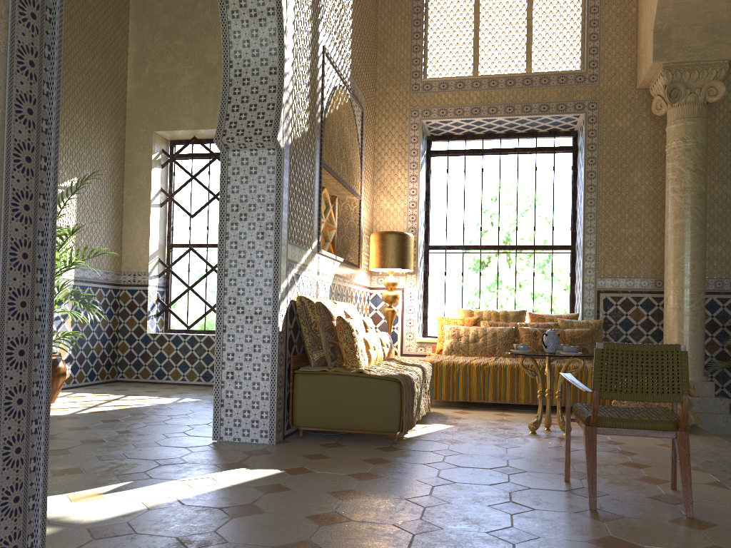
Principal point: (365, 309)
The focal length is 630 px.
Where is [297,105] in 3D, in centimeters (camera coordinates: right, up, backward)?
(-77, 231, -715)

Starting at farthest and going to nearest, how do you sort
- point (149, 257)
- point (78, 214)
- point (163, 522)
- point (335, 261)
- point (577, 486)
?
point (149, 257) > point (78, 214) > point (335, 261) > point (577, 486) > point (163, 522)

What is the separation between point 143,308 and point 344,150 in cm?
563

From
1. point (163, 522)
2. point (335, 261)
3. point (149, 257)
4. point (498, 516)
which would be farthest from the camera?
point (149, 257)

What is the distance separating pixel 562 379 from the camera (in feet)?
25.1

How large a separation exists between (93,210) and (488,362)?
25.1ft

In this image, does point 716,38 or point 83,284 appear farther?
point 83,284

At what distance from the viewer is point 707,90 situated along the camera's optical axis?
9.57m

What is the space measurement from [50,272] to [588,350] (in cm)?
853

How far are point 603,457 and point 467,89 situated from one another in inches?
287

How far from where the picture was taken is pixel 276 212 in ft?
21.7

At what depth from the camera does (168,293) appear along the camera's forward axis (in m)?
13.0

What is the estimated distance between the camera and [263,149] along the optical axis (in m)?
6.67

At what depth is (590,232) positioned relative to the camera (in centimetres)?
1076

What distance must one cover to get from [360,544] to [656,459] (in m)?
3.94

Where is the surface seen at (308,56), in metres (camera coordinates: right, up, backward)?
(-0.68, 3.02, -7.53)

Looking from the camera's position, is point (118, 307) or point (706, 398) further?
point (118, 307)

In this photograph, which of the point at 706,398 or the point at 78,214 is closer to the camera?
the point at 706,398

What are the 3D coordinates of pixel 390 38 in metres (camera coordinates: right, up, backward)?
(0.45, 4.96, -11.56)

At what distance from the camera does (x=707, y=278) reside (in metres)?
10.4

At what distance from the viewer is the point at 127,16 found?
1261 cm

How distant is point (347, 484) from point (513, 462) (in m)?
1.85

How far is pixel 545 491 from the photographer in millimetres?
5021
